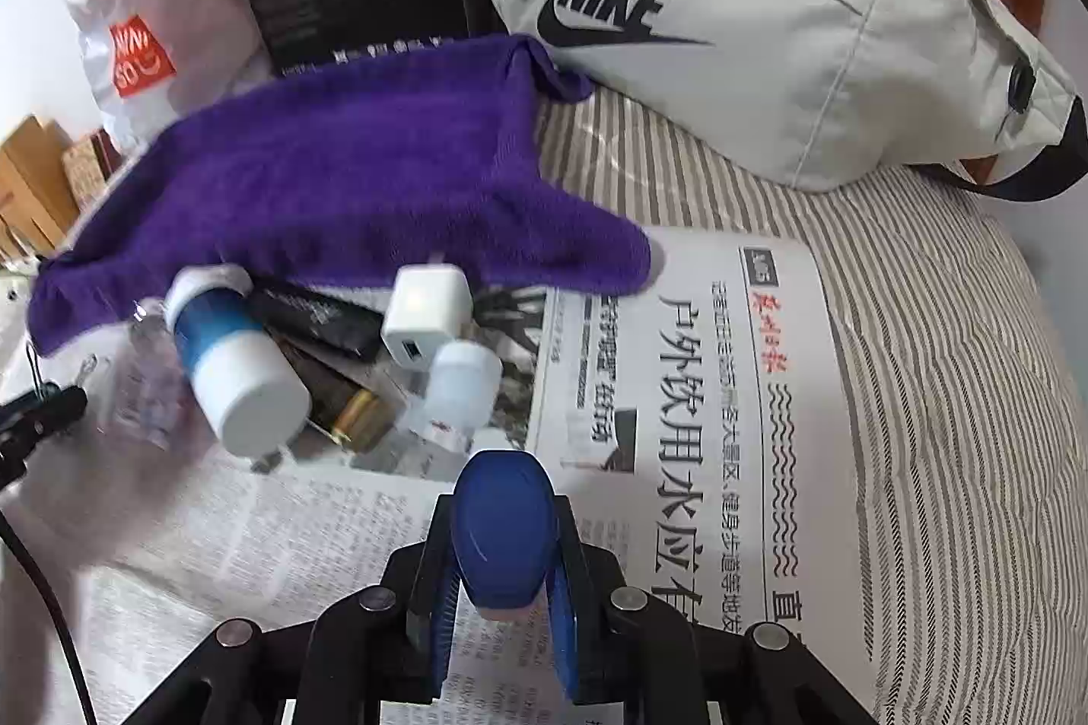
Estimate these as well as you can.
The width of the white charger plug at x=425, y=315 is 2.9 cm.
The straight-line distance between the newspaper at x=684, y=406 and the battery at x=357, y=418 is 11.1 cm.
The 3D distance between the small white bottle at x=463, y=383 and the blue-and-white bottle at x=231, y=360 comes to 7.6 cm.
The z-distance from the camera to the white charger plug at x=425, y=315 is 15.3 cm.
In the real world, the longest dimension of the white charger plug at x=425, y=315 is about 4.1 cm.
